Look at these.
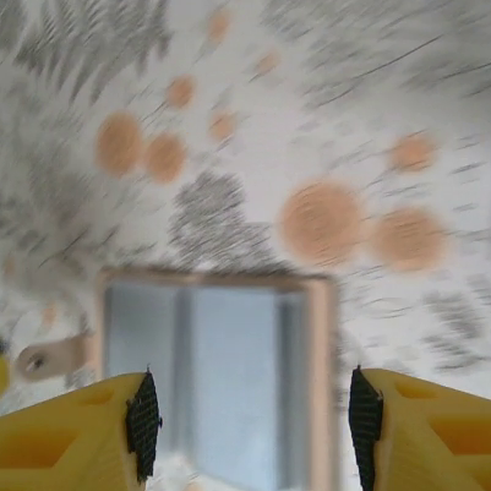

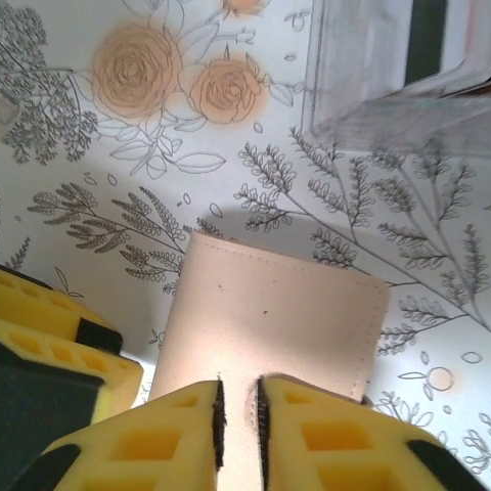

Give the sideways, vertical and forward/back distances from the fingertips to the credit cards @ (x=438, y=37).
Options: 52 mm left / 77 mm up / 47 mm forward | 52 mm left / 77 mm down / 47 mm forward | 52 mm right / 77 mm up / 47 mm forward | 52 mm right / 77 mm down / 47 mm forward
52 mm right / 77 mm up / 47 mm forward
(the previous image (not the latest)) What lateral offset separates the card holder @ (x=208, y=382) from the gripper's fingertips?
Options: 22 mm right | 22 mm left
22 mm left
